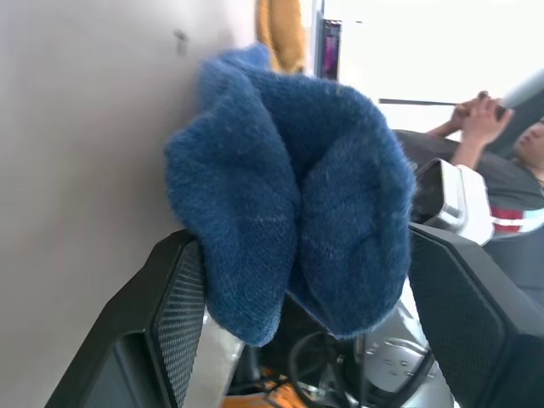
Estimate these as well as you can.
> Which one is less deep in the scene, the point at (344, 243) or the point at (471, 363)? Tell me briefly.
Going with the point at (471, 363).
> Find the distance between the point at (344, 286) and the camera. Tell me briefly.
Looks like 89 millimeters.
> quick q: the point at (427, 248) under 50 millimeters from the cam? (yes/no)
no
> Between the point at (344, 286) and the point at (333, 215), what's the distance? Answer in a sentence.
It's about 19 millimeters.
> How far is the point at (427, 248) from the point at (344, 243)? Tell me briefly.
approx 20 millimeters
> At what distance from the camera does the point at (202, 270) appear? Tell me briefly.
Around 90 millimeters.
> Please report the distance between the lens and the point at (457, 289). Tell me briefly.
71 millimeters or so.
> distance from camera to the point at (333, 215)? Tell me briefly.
89 millimeters, roughly.
